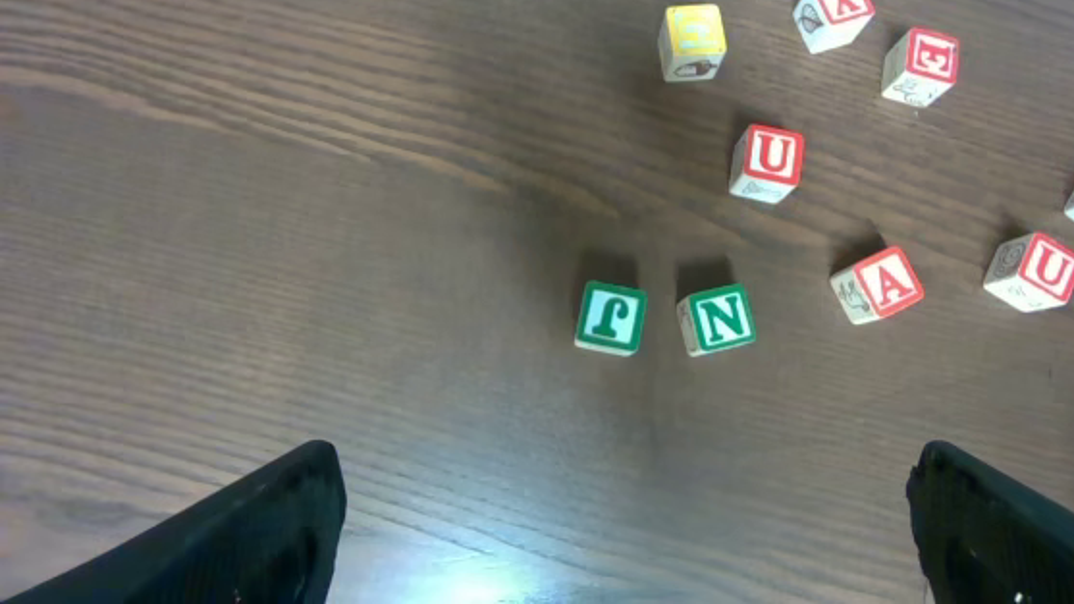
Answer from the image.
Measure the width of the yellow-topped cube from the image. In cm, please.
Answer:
3.7
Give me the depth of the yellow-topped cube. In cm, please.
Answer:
34.6
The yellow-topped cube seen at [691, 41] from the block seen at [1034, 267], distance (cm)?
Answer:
22.1
